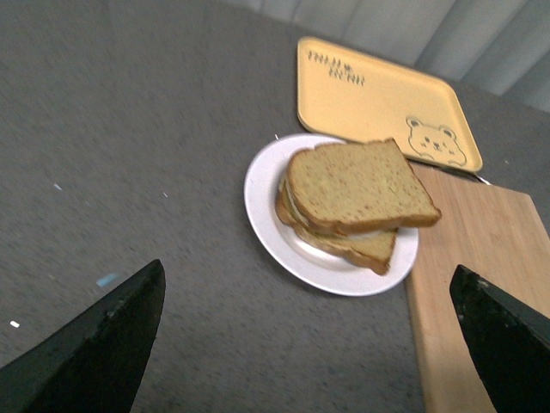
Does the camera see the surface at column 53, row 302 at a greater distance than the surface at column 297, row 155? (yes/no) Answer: No.
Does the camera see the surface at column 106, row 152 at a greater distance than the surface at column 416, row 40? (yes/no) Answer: No.
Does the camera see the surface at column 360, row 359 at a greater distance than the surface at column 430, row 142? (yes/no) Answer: No.
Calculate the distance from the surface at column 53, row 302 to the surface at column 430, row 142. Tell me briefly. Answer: That's roughly 53.2 centimeters.
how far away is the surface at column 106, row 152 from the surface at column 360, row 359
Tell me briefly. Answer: Close to 32.7 centimeters.
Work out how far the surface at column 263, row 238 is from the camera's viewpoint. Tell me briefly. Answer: Looks like 31.9 centimeters.
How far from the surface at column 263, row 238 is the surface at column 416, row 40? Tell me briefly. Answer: My estimate is 54.4 centimeters.
